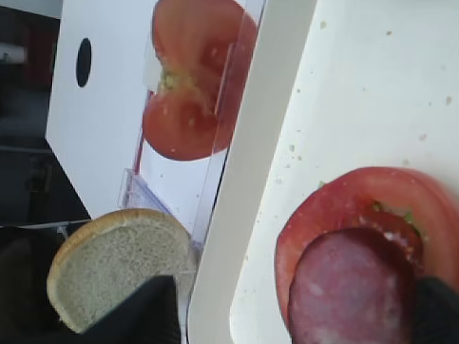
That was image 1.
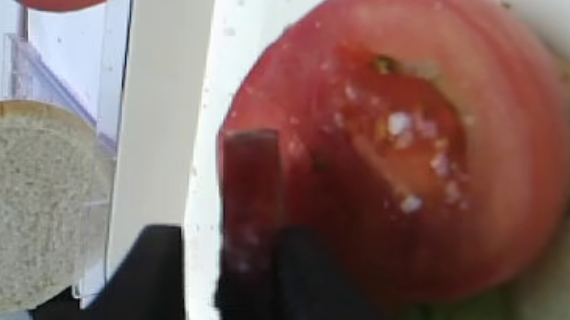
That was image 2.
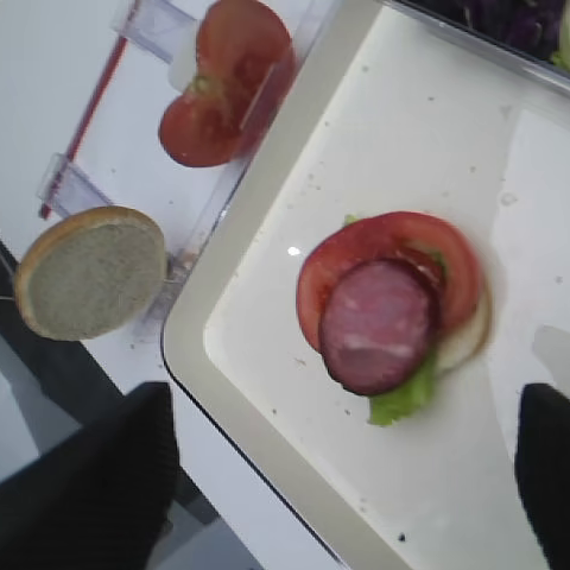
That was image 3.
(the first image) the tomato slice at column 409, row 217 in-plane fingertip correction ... 3.9 centimeters to the right / 0.6 centimeters up
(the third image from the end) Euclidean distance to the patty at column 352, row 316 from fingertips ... 3.4 centimeters
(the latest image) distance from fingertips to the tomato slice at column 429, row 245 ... 14.9 centimeters
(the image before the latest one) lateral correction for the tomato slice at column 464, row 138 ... right
